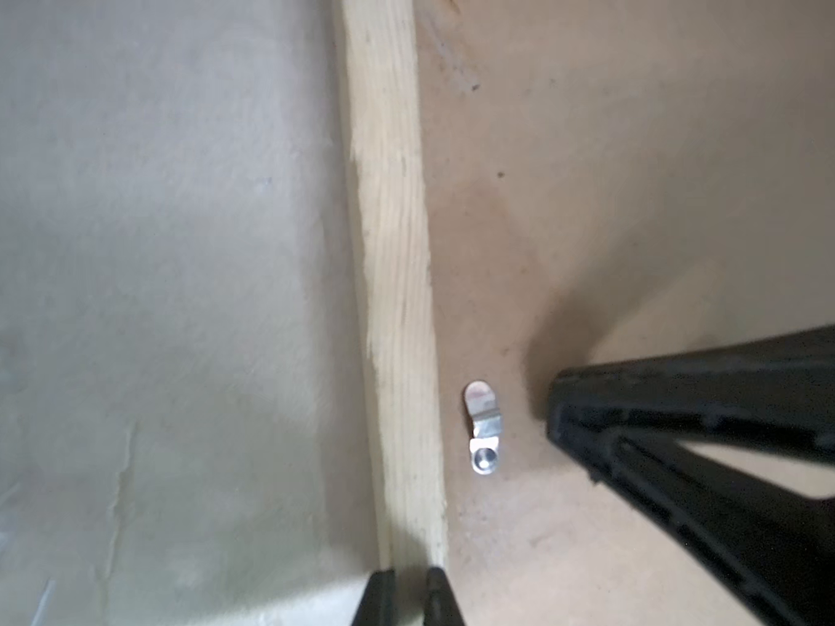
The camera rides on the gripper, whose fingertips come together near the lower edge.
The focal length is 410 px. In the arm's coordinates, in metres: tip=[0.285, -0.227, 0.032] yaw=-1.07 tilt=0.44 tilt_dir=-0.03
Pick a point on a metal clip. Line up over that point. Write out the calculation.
Metal clip: at (477, 393)
Going straight down, the gripper lands at: (388, 547)
Error right in the picture ≈ 0.023 m
Error up in the picture ≈ 0.041 m
Picture right, in the arm's axes = (cos(yaw), sin(yaw)) = (cos(-1.07), sin(-1.07)) = (0.480, -0.877)
Picture up, in the arm's axes = (-sin(yaw), cos(yaw)) = (0.877, 0.480)
Move = error right × picture right + error up × picture up = 0.023 × (0.480, -0.877) + 0.041 × (0.877, 0.480) = (0.047, 0.000) m
Goal = tip + move = (0.285, -0.227) + (0.047, 0.000) = (0.332, -0.227) m
Distance to move = √(0.047² + 0.000²) = 0.047 m
Lined up before the move (within 0.02 m)? 0.047 ≥ 0.02, so no
